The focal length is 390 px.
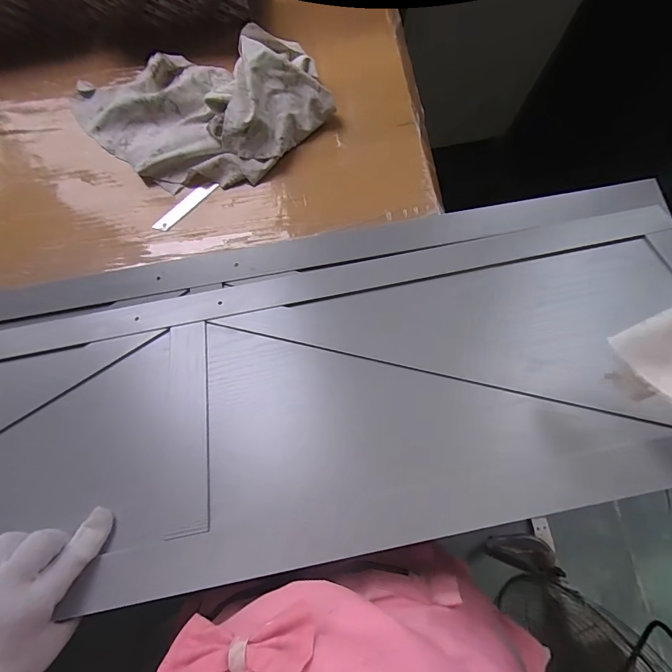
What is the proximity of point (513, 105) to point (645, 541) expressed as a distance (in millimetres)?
1350

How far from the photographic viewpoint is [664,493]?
3.890 ft

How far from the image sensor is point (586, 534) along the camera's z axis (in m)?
1.160

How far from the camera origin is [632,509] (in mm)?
1194

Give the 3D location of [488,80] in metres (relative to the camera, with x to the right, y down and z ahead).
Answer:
(0.429, -0.721, 1.094)

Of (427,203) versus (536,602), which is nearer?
(427,203)

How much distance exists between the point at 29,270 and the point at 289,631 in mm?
533

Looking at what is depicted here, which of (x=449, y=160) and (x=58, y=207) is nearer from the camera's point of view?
(x=58, y=207)

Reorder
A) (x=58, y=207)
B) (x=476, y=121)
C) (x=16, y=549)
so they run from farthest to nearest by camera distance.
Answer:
1. (x=476, y=121)
2. (x=58, y=207)
3. (x=16, y=549)

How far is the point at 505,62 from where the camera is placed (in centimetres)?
106.4

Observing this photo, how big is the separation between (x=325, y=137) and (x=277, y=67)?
102 mm

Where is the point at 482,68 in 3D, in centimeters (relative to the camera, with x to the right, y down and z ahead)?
(40.7, -74.3, 108.0)

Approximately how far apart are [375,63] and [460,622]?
0.846m

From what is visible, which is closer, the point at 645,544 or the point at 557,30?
the point at 557,30

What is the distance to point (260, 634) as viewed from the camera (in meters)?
0.226

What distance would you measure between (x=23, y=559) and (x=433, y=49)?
1.323 metres

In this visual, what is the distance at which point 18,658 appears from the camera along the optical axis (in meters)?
0.270

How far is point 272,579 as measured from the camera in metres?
0.311

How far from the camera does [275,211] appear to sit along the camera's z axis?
52.2 centimetres

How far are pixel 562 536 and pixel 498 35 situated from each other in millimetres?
1415

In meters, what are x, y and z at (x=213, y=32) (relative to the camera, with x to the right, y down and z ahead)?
(-0.197, -0.487, 0.621)

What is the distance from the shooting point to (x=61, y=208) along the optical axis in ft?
2.016

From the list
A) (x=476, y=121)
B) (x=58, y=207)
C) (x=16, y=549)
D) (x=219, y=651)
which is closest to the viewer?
(x=219, y=651)
